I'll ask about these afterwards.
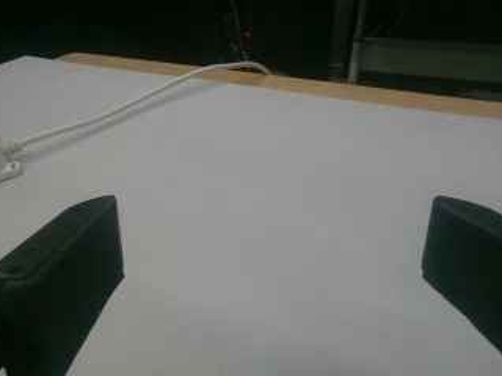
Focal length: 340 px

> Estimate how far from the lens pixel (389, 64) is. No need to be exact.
I'd say 174 cm.
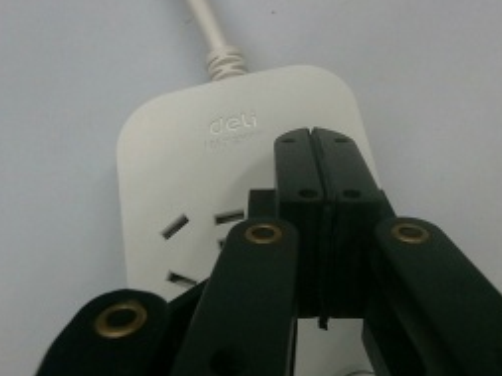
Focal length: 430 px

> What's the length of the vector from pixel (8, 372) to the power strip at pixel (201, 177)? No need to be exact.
They're about 9 cm apart.
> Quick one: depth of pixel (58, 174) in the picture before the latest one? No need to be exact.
Roughly 31 cm from the viewpoint.
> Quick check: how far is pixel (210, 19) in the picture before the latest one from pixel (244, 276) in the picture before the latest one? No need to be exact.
Around 166 cm, point to point.
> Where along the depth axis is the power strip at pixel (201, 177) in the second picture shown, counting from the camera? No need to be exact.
Around 12 cm.
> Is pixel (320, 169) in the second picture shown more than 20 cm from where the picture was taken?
Nope.
